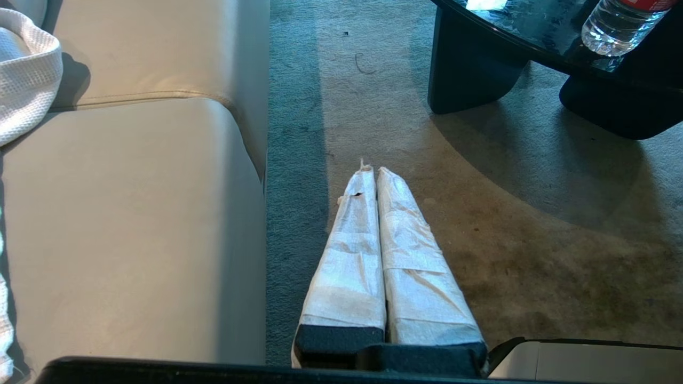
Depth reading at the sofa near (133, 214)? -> Estimated at 34.2 cm.
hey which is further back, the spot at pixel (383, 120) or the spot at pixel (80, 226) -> the spot at pixel (383, 120)
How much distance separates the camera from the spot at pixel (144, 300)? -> Looks like 30.0 cm.
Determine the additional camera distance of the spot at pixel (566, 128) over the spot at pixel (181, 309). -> My estimate is 66.5 cm.
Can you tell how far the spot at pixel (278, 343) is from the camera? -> It's roughly 69.7 cm from the lens.
